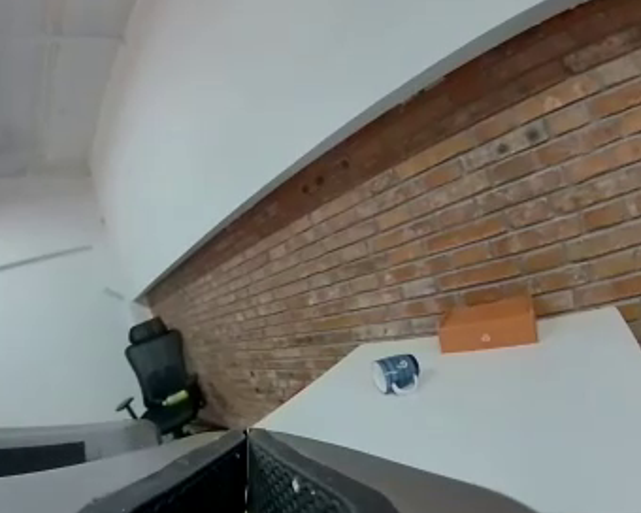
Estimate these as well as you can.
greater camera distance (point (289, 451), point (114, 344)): Point (114, 344)
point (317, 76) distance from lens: 79.3 cm
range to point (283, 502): 7.4 cm
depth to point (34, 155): 196.0 cm
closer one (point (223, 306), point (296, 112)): Point (296, 112)
